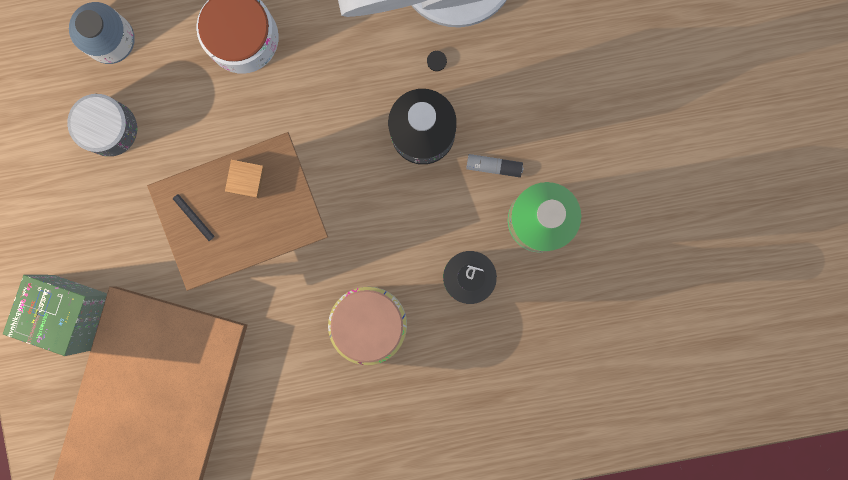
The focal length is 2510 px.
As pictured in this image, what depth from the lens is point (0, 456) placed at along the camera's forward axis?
3793 mm

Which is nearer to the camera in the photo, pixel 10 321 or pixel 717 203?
pixel 10 321

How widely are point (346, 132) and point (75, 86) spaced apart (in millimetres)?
324

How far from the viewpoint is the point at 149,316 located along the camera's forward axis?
290.0 cm

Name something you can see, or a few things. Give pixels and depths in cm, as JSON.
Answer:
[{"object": "battery", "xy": [494, 165], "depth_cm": 294.6}, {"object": "bottle", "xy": [422, 126], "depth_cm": 266.4}]

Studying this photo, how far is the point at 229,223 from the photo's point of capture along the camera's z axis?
9.247ft

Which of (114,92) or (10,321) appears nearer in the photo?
(10,321)

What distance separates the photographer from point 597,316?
9.715 ft

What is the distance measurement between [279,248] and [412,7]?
0.353 metres

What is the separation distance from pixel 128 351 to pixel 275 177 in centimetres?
27.6

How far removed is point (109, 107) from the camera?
2845mm

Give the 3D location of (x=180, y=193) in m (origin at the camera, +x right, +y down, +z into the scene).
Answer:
(-0.273, -0.052, 2.819)

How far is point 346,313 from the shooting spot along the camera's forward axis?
9.351 feet

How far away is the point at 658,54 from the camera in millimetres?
2965

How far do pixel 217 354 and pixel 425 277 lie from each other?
10.36 inches

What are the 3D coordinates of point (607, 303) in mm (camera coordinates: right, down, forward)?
(216, 75, 2961)

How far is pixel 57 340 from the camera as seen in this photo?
107.84 inches
